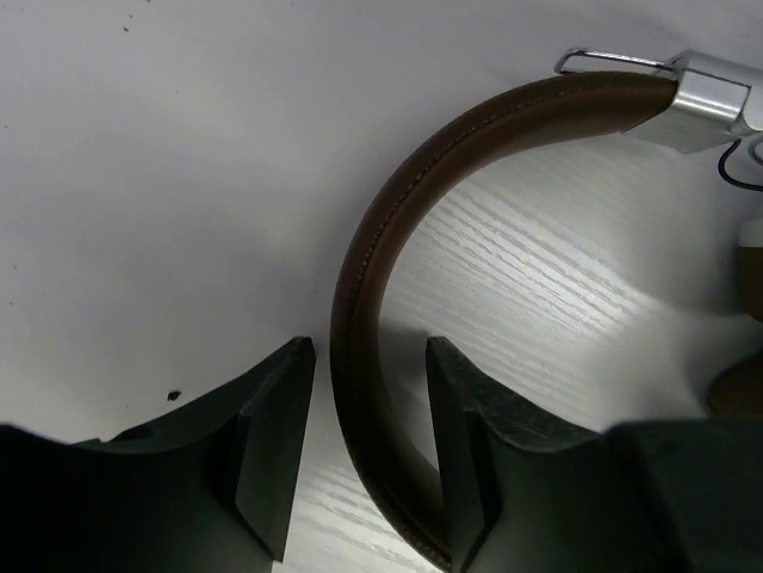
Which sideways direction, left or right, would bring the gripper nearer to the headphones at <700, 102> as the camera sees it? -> right
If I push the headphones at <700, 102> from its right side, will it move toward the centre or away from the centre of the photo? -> toward the centre
